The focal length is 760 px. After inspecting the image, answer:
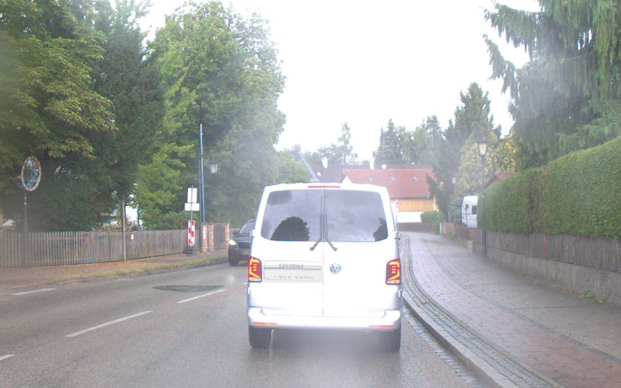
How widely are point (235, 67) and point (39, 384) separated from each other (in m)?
37.5

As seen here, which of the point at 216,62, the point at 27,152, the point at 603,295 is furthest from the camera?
the point at 216,62

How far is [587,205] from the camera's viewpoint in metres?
14.4

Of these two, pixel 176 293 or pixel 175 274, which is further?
pixel 175 274

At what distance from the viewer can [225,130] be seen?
4464 centimetres

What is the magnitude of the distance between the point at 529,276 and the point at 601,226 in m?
5.50

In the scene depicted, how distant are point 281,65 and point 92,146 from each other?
32607mm

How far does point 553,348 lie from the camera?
340 inches

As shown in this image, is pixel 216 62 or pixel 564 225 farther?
pixel 216 62

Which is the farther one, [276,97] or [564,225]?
[276,97]

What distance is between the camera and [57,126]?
22436 mm

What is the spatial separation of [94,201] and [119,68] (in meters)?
4.19

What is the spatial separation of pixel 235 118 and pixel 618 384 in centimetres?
3703

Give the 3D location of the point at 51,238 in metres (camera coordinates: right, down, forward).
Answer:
(-7.86, 1.28, 22.69)

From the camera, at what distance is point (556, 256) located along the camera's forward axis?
16.8 meters

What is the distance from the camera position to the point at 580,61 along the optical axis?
61.0 feet

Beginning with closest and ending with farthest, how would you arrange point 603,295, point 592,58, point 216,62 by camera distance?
point 603,295
point 592,58
point 216,62

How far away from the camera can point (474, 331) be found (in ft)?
33.6

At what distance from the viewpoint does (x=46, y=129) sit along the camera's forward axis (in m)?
20.0

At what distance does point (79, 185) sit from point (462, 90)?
42.5m

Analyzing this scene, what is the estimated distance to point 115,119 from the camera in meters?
25.2

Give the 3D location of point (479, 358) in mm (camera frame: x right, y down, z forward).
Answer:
(1782, 1667, 8183)

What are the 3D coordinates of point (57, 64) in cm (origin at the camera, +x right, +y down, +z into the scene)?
(-673, -328, 2000)
